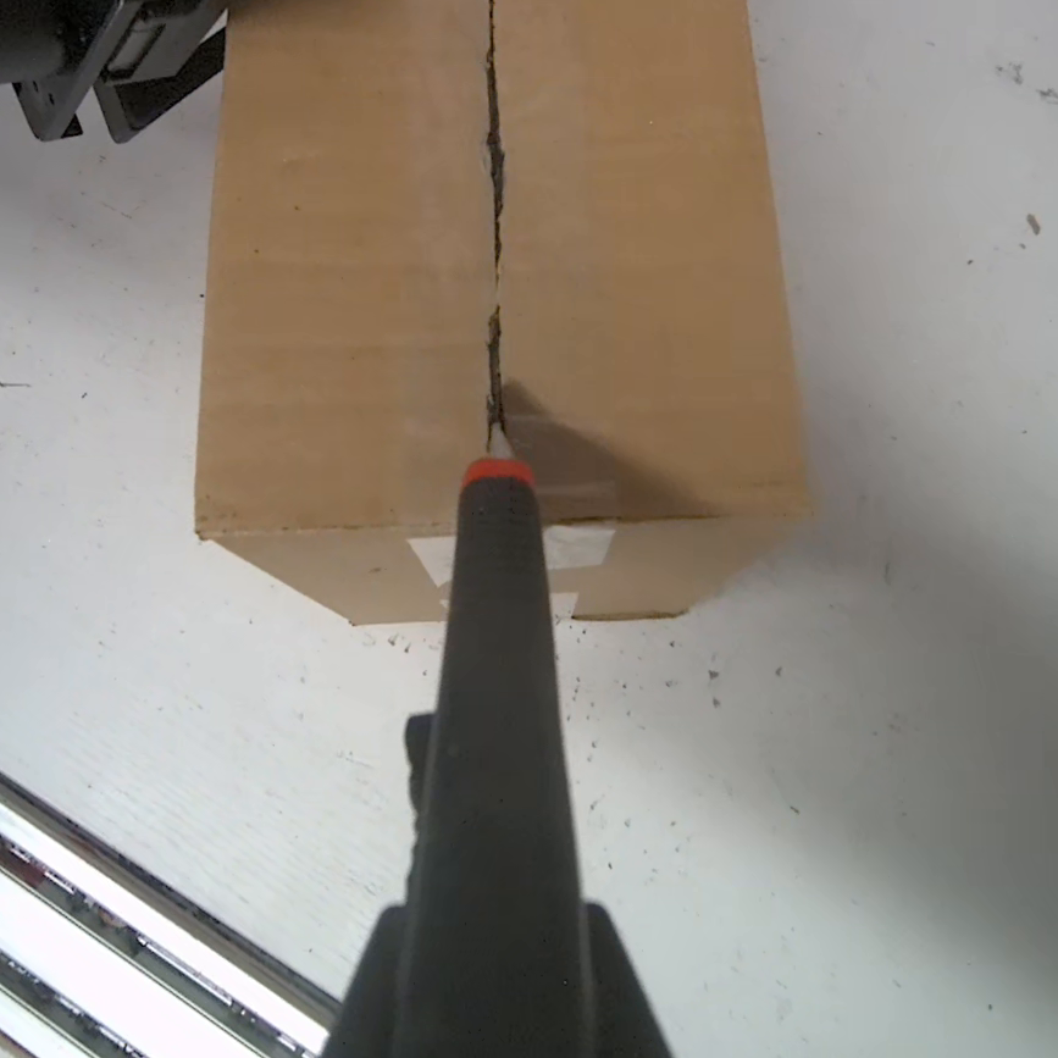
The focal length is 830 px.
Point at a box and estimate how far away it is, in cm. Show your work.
Location: (493, 194)
Opposite edges: (215, 189), (770, 189)
Size in pixels = 770 − 215 = 555 px
Physical size ≈ 13.0 cm
Distance from the camera = focal length × physical size ÷ size in pixels = 830 × 13.0 ÷ 555 = 19.4 cm
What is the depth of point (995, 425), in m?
0.34
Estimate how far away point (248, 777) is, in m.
0.32
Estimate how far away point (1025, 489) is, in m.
0.34
